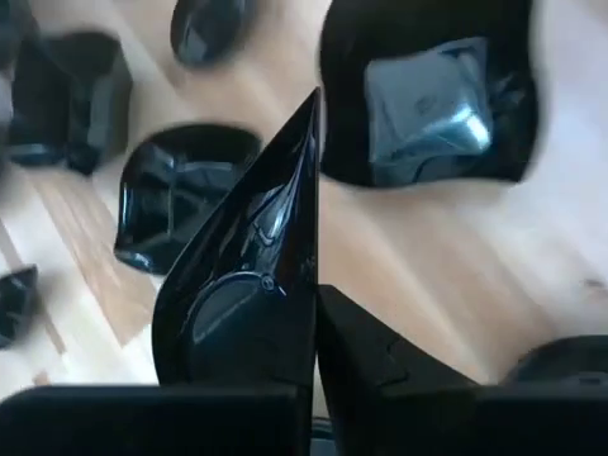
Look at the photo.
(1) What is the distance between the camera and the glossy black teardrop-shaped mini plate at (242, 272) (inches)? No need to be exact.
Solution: 4 inches.
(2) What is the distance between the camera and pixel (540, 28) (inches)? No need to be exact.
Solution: 8 inches.
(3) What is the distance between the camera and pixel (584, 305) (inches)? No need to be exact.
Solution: 7 inches.
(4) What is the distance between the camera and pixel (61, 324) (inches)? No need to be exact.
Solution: 11 inches.
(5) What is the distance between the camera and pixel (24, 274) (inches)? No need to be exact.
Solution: 11 inches.
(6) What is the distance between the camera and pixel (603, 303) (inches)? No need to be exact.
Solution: 7 inches.
